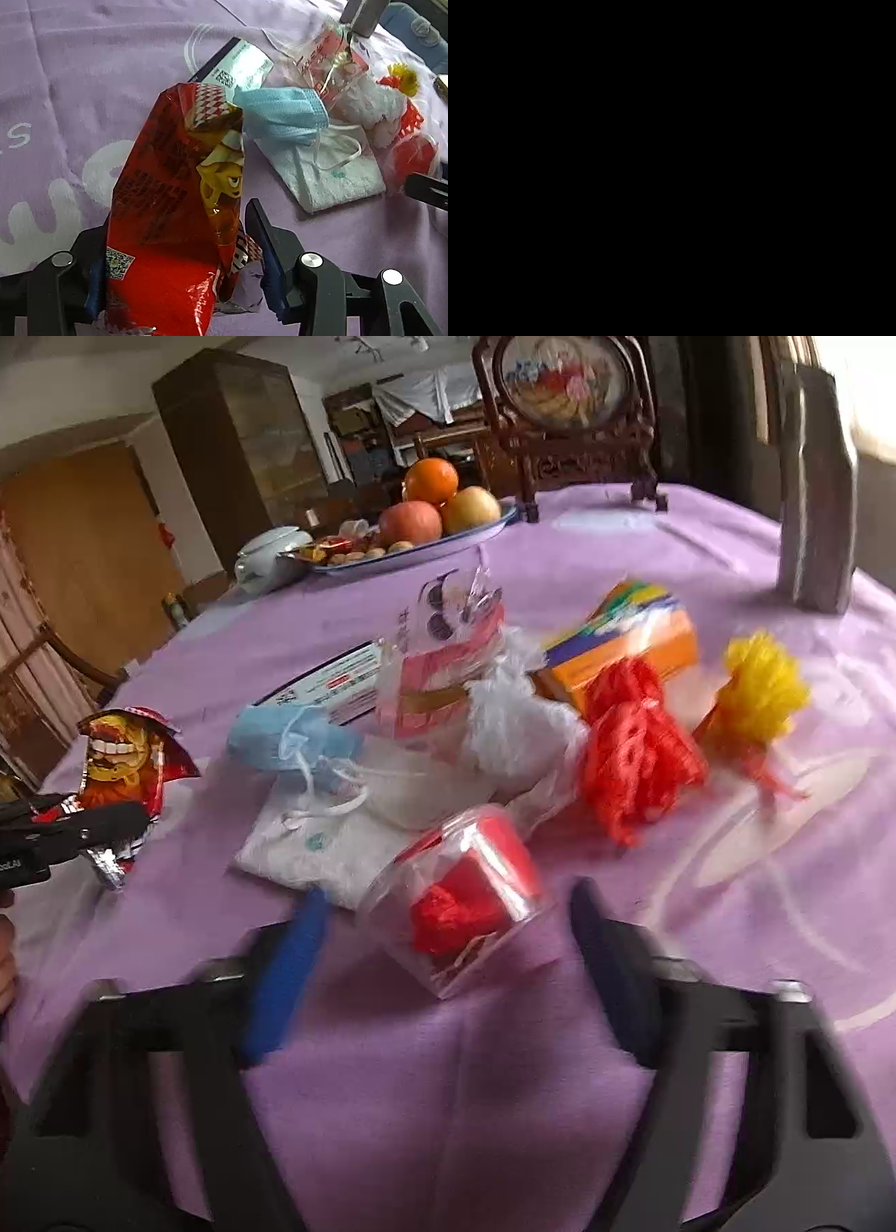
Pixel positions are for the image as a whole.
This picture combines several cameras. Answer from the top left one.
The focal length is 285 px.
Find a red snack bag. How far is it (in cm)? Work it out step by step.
Position in the image: (177, 212)
Edge pixels: (111, 207), (239, 215)
Size in the image = sqrt((239 - 111)**2 + (215 - 207)**2) = 128 px
Real size ~ 4.4 cm
Distance from the camera = focal length * real size / size in the image = 285 * 4.4 / 128 = 9.8 cm
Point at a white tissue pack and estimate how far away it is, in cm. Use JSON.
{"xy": [330, 176], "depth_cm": 18.7}
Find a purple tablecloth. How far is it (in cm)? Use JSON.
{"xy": [1, 78], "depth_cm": 19.3}
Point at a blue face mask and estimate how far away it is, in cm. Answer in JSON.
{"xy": [284, 115], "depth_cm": 17.2}
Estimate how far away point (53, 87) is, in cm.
19.8
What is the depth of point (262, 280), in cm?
8.6
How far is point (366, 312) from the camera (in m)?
0.061
